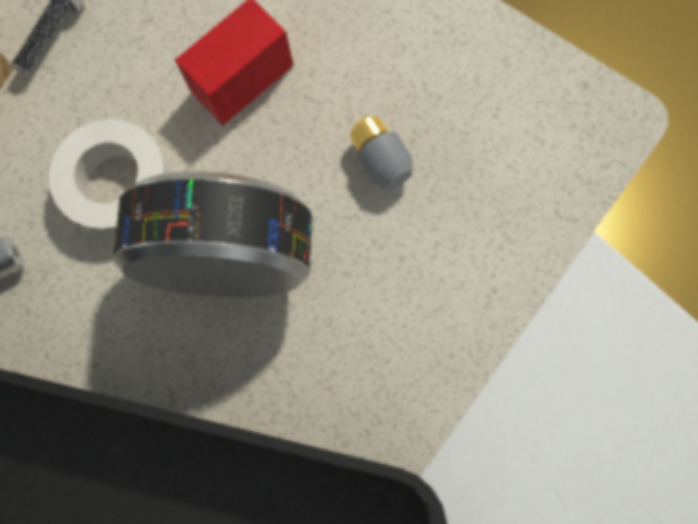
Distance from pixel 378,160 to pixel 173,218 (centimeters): 11.2 centimeters
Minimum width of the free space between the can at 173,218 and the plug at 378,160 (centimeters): 4.1 centimeters
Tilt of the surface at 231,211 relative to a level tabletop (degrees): 20 deg
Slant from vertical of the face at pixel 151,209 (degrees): 65 deg
